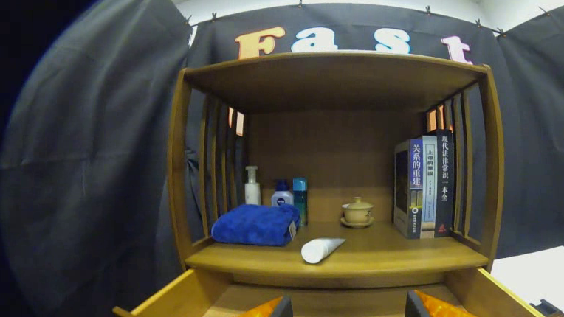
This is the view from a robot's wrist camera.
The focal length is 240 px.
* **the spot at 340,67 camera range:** 43.9 cm.
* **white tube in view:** Yes.
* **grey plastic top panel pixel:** No grey plastic top panel in view.
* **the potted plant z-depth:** Not in frame.
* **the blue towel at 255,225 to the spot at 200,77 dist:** 38.5 cm.
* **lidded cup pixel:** 357,211
